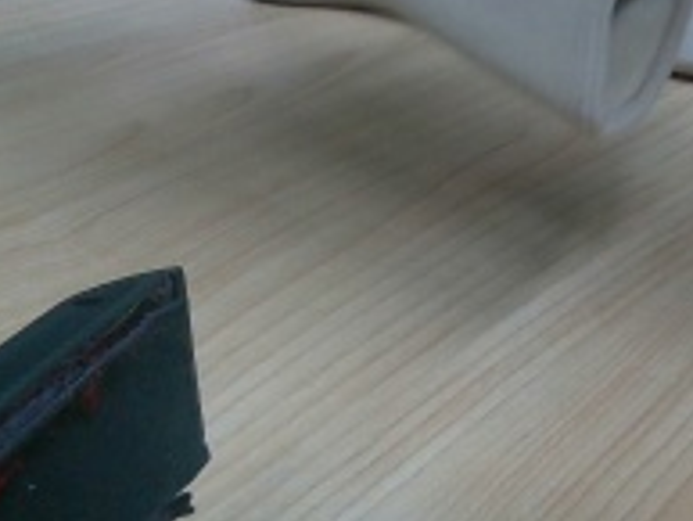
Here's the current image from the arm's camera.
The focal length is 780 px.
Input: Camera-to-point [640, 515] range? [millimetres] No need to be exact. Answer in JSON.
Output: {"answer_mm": 142}
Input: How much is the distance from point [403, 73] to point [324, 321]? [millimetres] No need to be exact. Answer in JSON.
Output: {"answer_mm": 147}
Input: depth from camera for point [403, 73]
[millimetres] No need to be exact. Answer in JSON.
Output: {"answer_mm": 309}
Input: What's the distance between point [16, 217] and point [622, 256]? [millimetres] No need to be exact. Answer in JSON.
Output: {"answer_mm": 172}
